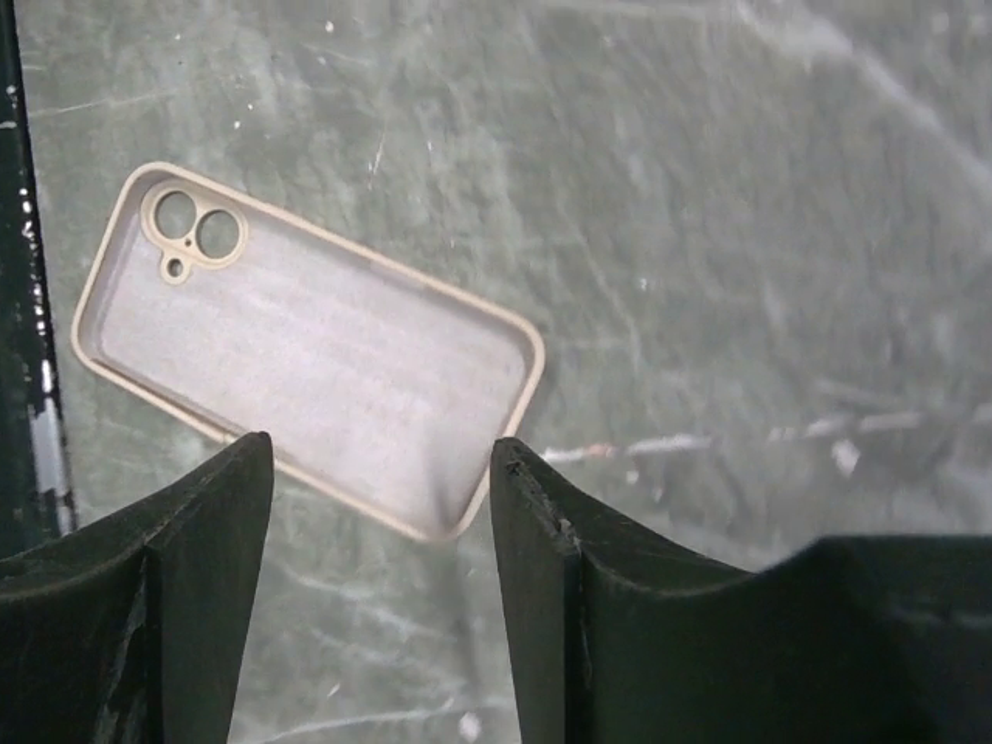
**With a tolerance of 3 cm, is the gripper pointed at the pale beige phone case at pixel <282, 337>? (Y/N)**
N

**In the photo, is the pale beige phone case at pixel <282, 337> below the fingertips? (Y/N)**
N

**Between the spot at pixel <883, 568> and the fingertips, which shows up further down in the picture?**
the spot at pixel <883, 568>

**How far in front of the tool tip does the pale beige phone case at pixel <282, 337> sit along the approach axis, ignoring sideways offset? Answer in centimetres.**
7.2 cm

